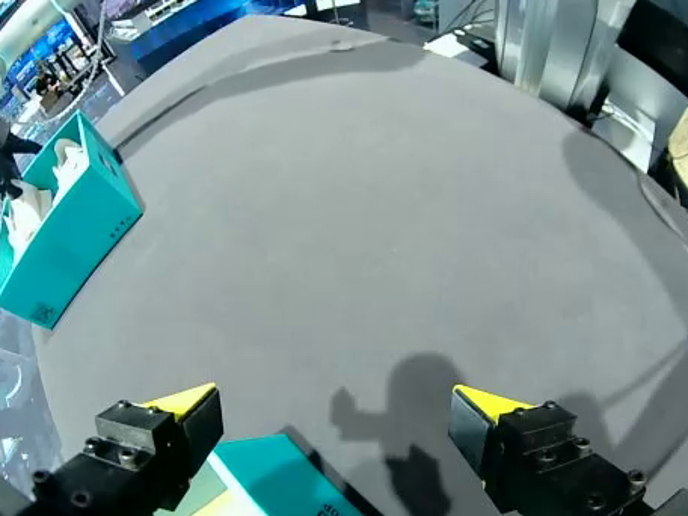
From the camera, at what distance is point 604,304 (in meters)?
0.27

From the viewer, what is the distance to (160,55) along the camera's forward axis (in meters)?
1.70

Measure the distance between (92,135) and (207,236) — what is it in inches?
15.29

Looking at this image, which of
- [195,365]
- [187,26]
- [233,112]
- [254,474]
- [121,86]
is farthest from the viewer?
[121,86]

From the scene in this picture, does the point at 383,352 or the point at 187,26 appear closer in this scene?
the point at 383,352

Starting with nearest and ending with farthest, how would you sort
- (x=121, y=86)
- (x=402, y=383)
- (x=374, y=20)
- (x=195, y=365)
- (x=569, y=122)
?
(x=402, y=383) < (x=195, y=365) < (x=569, y=122) < (x=374, y=20) < (x=121, y=86)

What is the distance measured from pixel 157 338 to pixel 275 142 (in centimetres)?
32.7

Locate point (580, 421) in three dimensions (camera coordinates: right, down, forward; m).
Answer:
(0.240, 0.162, 0.225)

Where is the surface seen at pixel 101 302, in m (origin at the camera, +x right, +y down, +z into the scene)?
(-0.380, 0.063, 0.392)

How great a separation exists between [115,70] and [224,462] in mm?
5012

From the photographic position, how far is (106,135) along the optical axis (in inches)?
25.22

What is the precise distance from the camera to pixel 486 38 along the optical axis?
0.86 meters

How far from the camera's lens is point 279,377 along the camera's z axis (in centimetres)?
30.4

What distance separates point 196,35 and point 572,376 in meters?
2.70

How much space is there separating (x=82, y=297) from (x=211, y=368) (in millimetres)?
316

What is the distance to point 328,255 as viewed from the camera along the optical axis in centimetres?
35.7

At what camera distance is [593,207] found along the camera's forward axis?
0.32m

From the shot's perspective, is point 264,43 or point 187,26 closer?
point 264,43

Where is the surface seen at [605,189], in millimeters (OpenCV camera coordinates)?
(367, -104, 331)

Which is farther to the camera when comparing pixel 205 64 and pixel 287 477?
pixel 205 64

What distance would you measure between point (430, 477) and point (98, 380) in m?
0.45

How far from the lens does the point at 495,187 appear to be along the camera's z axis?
1.180 ft

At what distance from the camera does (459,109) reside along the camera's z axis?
1.415 ft
